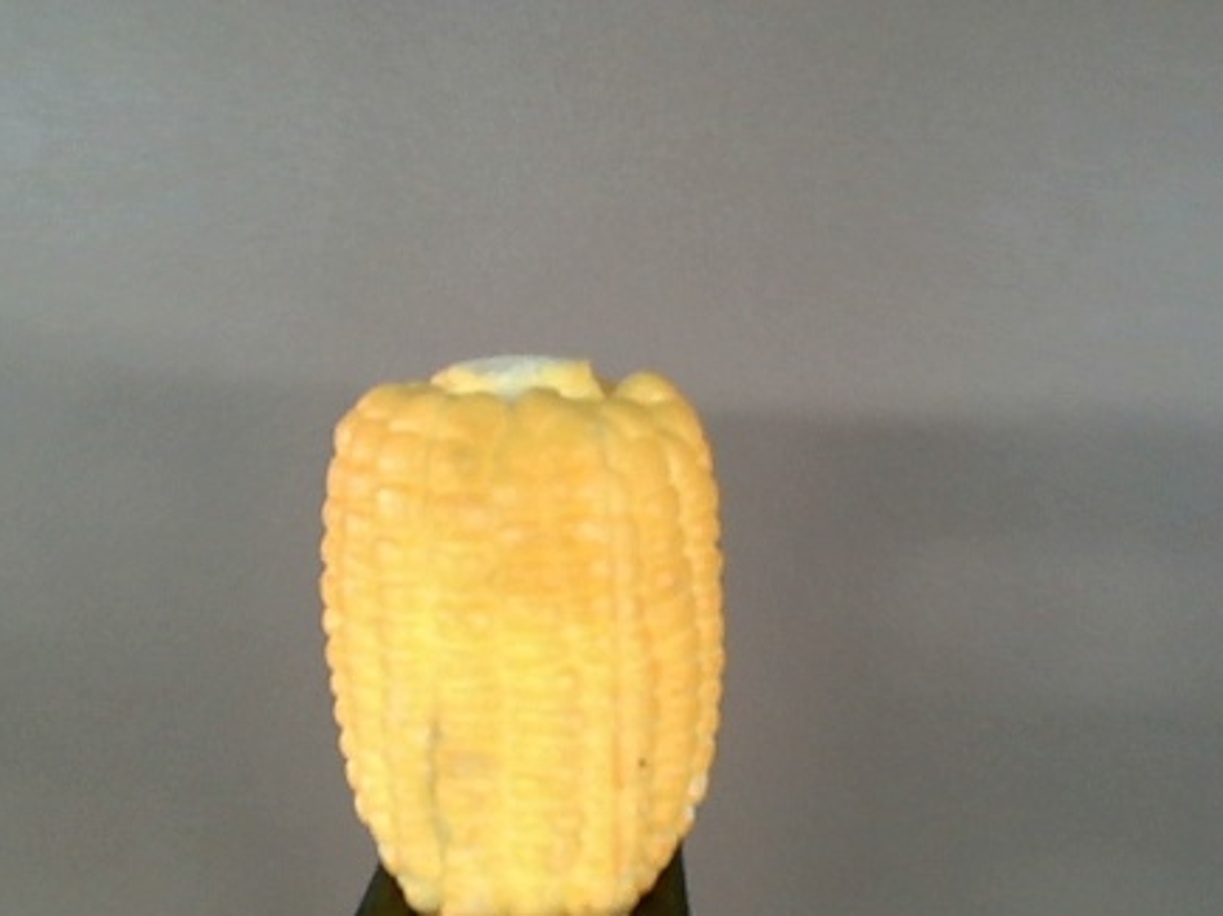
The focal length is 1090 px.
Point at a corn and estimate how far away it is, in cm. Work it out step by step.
Location: (522, 511)
Endpoints: (347, 770), (708, 760)
Size in pixels = sqrt((708 - 347)^2 + (770 - 760)^2) = 361 px
Physical size: about 4.4 cm
Distance from the camera = focal length * physical size / size in pixels = 1090 * 4.4 / 361 = 13.3 cm
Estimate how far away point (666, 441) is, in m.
0.13
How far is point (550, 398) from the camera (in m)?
0.13
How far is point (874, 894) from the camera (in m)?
0.29
